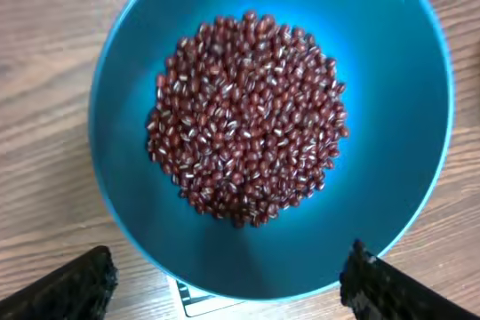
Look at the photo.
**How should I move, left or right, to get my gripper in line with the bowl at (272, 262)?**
Right.

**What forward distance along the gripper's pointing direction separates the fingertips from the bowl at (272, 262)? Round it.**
7 centimetres.

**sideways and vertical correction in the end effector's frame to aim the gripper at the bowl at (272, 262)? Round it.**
Right by 3 centimetres, down by 7 centimetres.

